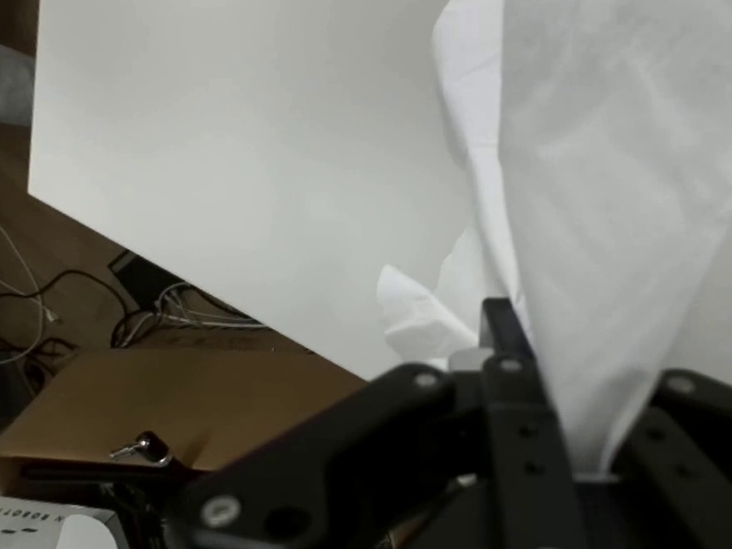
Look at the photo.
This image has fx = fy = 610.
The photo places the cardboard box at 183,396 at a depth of 1.04 m.
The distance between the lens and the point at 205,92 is 0.39 m.
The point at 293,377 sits 1.04 m from the camera.
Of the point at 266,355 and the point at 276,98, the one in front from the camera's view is the point at 276,98.
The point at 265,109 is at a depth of 0.38 m.
